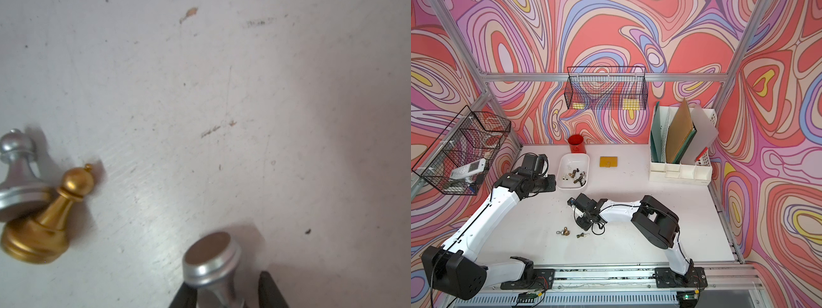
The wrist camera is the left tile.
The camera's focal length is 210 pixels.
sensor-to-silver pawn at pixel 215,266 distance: 3.2 in
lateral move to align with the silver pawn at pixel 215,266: Left: 0.2 in
